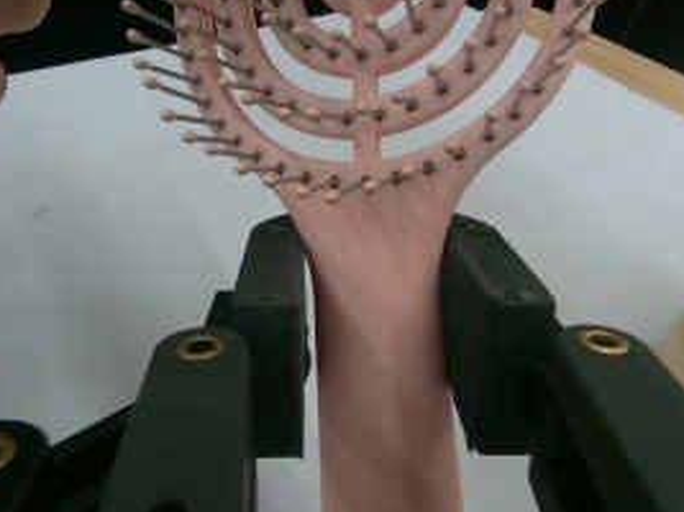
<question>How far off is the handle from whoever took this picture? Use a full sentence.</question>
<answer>The camera's distance to the handle comes out to 9.3 centimetres.</answer>
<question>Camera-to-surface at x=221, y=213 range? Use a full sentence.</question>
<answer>Seen from the camera, the surface at x=221, y=213 lies at a depth of 26.5 centimetres.</answer>
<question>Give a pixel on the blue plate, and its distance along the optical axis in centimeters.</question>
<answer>I can't tell, because I don't see any blue plate.</answer>
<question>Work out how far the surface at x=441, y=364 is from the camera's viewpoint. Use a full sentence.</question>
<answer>In this image, the depth of the surface at x=441, y=364 is roughly 9.5 centimetres.</answer>
